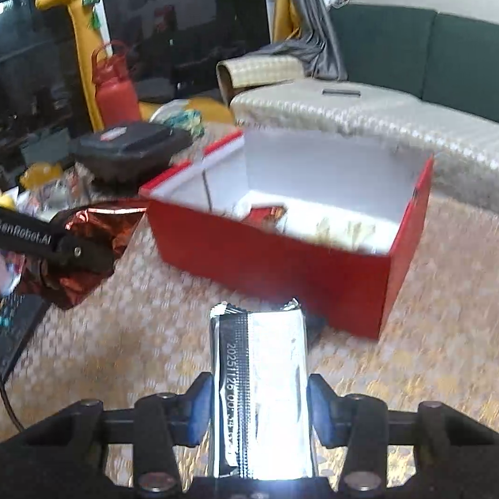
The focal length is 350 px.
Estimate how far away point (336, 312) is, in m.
0.311
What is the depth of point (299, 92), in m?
1.340
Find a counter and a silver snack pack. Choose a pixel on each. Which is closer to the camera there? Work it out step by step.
Counter: at (480, 356), depth: about 28.6 cm
Silver snack pack: at (264, 393), depth: about 11.8 cm
Compare the depths: 11.8 < 28.6
Closer to the camera: silver snack pack
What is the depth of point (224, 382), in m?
0.121
